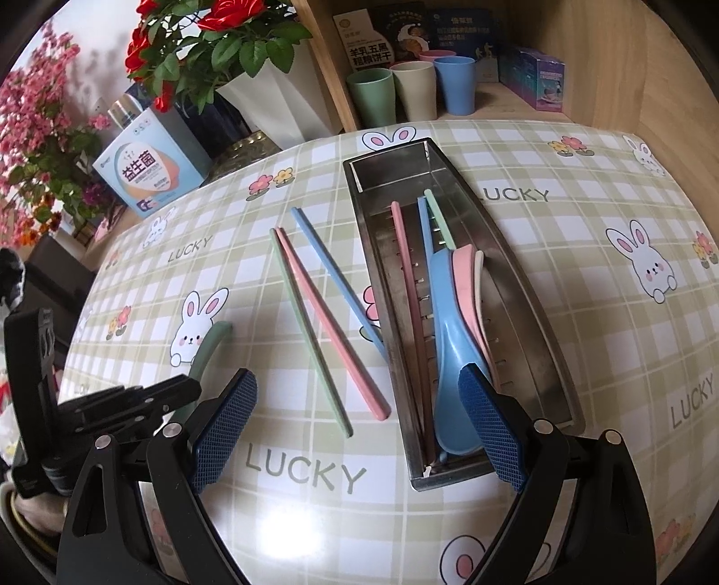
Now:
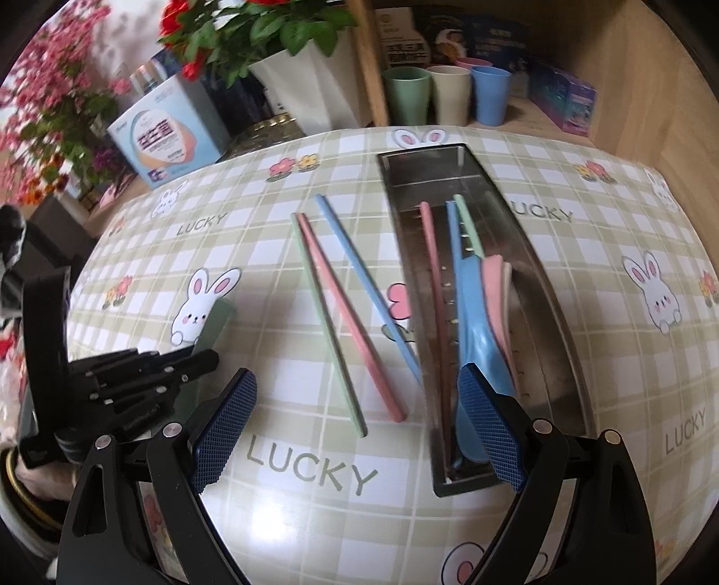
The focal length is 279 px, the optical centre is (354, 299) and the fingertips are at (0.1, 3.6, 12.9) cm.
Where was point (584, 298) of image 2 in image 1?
[566, 276]
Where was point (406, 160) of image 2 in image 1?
[374, 163]
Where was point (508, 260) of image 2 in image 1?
[481, 248]
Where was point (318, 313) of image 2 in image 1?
[299, 322]
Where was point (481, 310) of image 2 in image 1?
[452, 302]
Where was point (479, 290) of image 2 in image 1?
[450, 283]
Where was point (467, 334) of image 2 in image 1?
[440, 328]
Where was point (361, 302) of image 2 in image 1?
[338, 308]
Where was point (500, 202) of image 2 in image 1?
[467, 192]
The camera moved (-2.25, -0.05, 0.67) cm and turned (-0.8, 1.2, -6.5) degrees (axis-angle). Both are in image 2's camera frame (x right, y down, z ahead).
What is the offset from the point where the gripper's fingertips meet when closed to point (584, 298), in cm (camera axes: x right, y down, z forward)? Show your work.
Same point in image 1: (566, 276)
Lens distortion: too large to triangulate
Depth ≈ 17.3 cm
Right of the camera ≈ 19.1 cm
Down from the camera ≈ -0.1 cm
From the fingertips = (right, down, depth) − fingertips = (19.1, -0.1, 17.3) − (0.1, 3.6, 12.9) = (19.0, -3.7, 4.4) cm
Between the fingers? no
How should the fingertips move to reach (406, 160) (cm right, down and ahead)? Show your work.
Same point in image 1: (374, 163)
Lens distortion: too large to triangulate
Depth ≈ 25.6 cm
Right of the camera ≈ 5.3 cm
Down from the camera ≈ -14.1 cm
From the fingertips = (right, down, depth) − fingertips = (5.3, -14.1, 25.6) − (0.1, 3.6, 12.9) = (5.2, -17.7, 12.7) cm
Between the fingers? no
